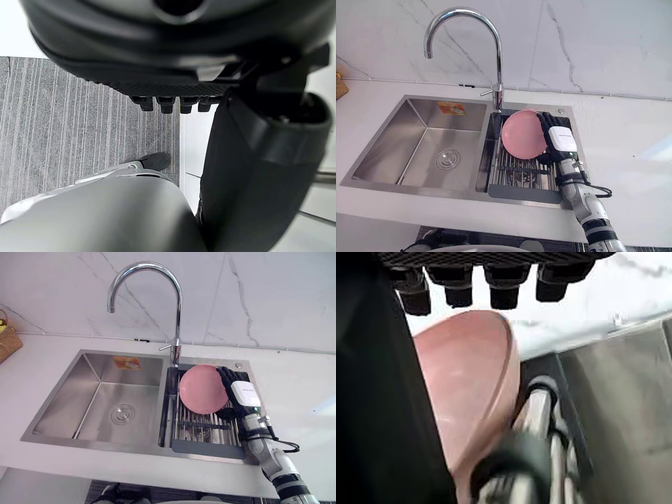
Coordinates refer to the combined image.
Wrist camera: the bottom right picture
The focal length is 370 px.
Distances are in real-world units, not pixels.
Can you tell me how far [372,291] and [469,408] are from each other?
149 millimetres

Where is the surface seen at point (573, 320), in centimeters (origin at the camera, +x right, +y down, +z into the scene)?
(7.0, -5.9, 38.5)

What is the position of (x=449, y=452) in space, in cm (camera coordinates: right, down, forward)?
(-1.4, 1.9, 9.4)

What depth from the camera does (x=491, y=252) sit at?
3.38 inches

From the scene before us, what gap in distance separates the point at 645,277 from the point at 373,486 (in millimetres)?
370

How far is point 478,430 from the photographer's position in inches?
4.15

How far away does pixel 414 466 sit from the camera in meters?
0.07

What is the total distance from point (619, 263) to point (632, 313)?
50mm

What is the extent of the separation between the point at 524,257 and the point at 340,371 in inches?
2.17

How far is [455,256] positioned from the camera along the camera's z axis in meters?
0.09

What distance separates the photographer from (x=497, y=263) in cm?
9.4

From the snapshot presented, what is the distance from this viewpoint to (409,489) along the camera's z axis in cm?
6.4

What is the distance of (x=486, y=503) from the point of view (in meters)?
0.07

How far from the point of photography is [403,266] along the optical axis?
0.285 ft

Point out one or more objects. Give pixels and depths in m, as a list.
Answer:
- pink dish (469, 386): 0.207 m
